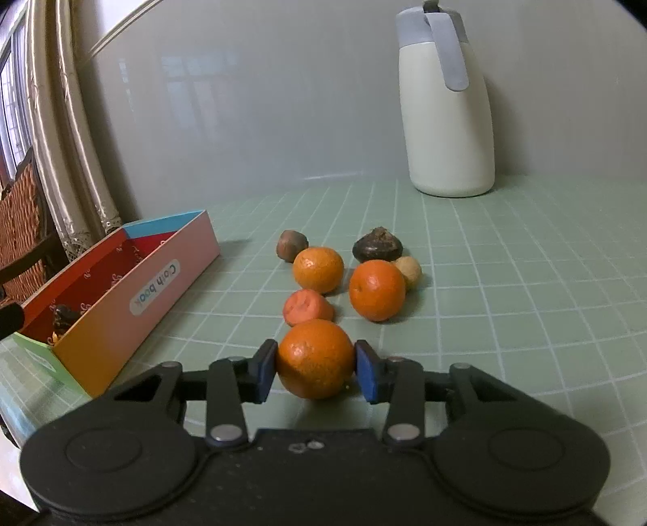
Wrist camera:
> What's the distance between the white thermos jug located at (446, 100) and the flattened reddish fruit located at (307, 307) (m)?
Going straight from the white thermos jug located at (446, 100) to the flattened reddish fruit located at (307, 307) covers 0.294 m.
> Of the green gridded table located at (505, 284) and the white thermos jug located at (446, 100), which lies nearer to the camera?
Between the green gridded table located at (505, 284) and the white thermos jug located at (446, 100), the one more in the foreground is the green gridded table.
> What's the z-distance of the flattened reddish fruit located at (307, 307) from the camera (m)?
The range from the camera to the flattened reddish fruit located at (307, 307) is 0.196 m.
